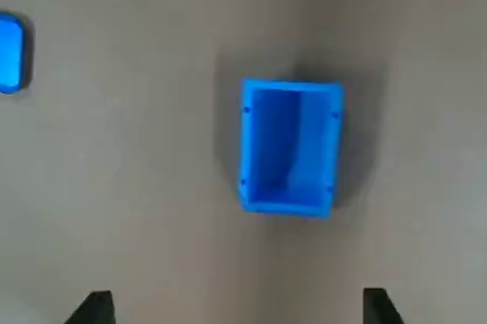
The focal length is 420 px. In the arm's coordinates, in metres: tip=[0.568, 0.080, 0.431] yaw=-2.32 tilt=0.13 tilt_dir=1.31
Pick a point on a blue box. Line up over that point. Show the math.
Blue box: pixel (292, 119)
Spot straight below the gripper: (296, 129)
Error right in the picture ~ -0.006 m
Error up in the picture ~ 0.014 m
Picture right, in the arm's axes = (cos(yaw), sin(yaw)) = (cos(-2.32), sin(-2.32)) = (-0.681, -0.732)
Picture up, in the arm's axes = (-sin(yaw), cos(yaw)) = (0.732, -0.681)
Move = error right * picture right + error up * picture up = -0.006 * (-0.681, -0.732) + 0.014 * (0.732, -0.681) = (0.014, -0.005) m
New position = tip + move = (0.568, 0.080) + (0.014, -0.005) = (0.582, 0.075) m
Length of the move = sqrt(0.014**2 + (-0.005)**2) = 0.015 m
Lined up before the move (within 0.02 m)? 0.015 < 0.02, so yes
